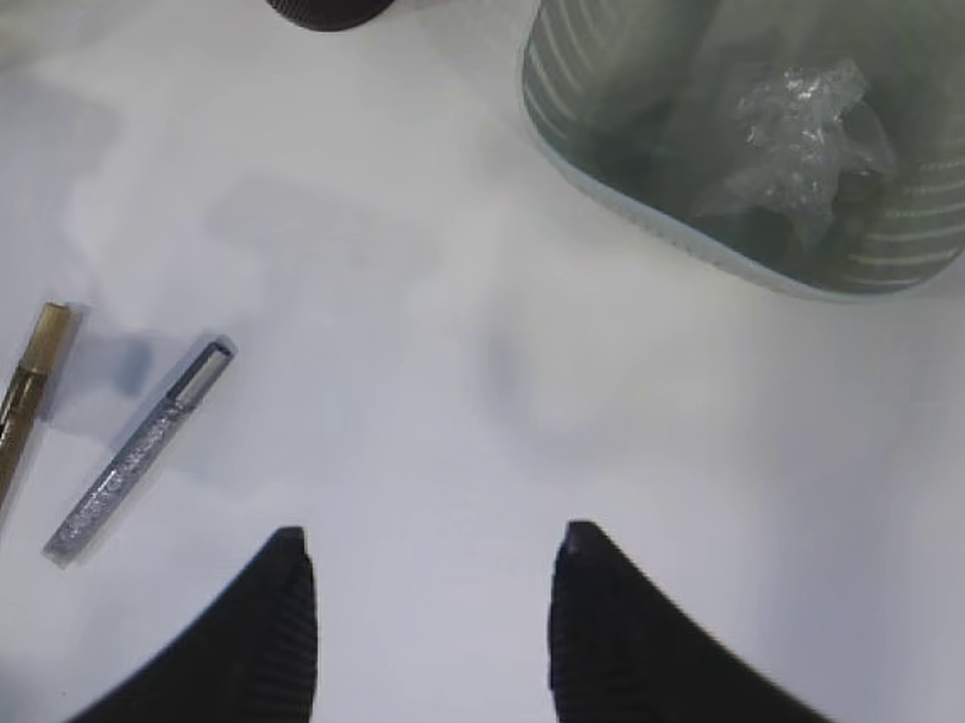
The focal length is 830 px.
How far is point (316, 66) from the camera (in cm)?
37.5
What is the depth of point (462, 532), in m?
0.36
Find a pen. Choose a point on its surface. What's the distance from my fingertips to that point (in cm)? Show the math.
Where the fingertips would meet: at (428, 548), depth ≈ 12.1 cm
Pen: at (122, 473), depth ≈ 38.2 cm
Ahead = object depth - fingertip depth = 38.2 - 12.1 = 26.1 cm
Right of the fingertips ≈ -14.3 cm
Down from the fingertips ≈ 2.0 cm
Straight-line distance = sqrt(ahead^2 + right^2 + down^2) = sqrt(26.1^2 + (-14.3)^2 + 2.0^2) = 29.8 cm
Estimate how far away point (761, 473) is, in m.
0.34
